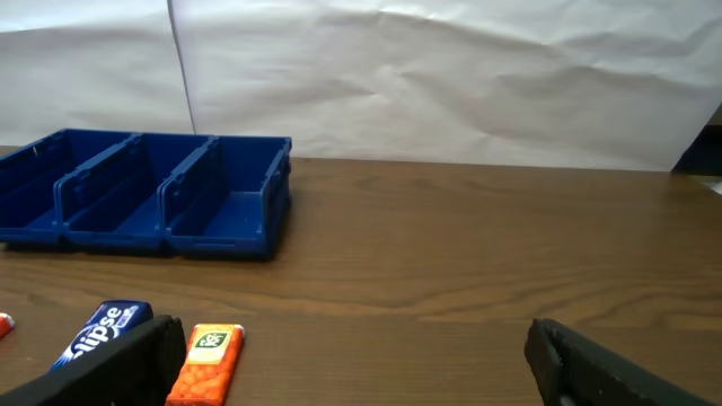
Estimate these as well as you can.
Query: In which direction, right or left, would the orange box located at 201,385 travel across the frame if it were brought toward the middle? Format: JSON
Result: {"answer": "right"}
Query: Bucketing x into two bins where bin 0 is the left half, which does the blue pack located at 119,315 fall in, column 1 or column 0? Format: JSON
Result: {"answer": "column 0"}
Query: Pushing the orange box located at 201,385 from its right side in the image, would it travel toward the middle or the edge of the photo? Format: JSON
Result: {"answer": "the edge"}
Query: Looking at this photo's reflection in a mirror, which side of the picture is the blue pack located at 119,315 on, right or left? Format: JSON
Result: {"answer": "right"}
